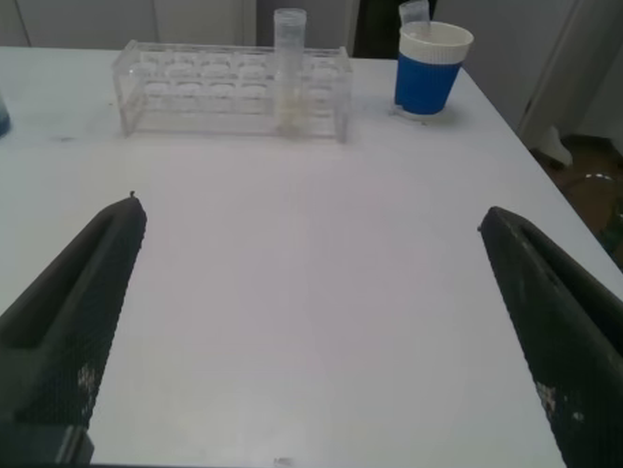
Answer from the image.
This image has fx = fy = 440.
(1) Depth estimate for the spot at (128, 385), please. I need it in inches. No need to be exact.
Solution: roughly 10in
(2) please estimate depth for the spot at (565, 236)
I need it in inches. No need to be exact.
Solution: roughly 15in
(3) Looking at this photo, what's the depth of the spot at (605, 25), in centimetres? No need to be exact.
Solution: roughly 157cm
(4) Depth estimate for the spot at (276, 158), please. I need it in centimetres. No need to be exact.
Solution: roughly 44cm
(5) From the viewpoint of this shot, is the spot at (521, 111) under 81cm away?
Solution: no
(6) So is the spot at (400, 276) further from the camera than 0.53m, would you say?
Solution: no
